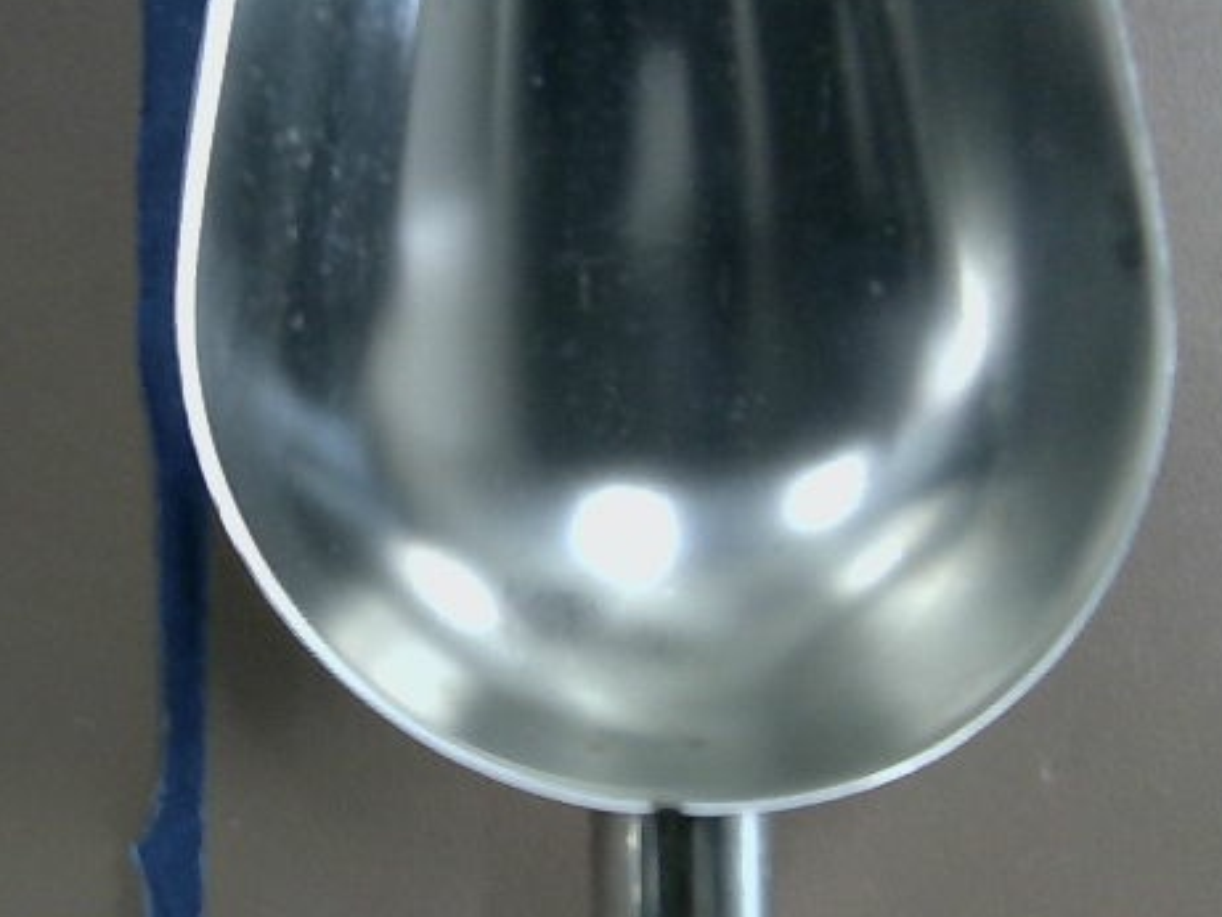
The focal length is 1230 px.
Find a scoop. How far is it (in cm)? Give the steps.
Position in the image: (677, 327)
Edges: (213, 492), (1146, 492)
Apparent span = 1146 - 213 = 933 px
Actual span ≈ 12.2 cm
Distance from the camera = focal length * actual span / apparent span = 1230 * 12.2 / 933 = 16.1 cm
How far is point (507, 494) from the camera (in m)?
0.15
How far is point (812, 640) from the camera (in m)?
0.15
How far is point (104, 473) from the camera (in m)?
0.16
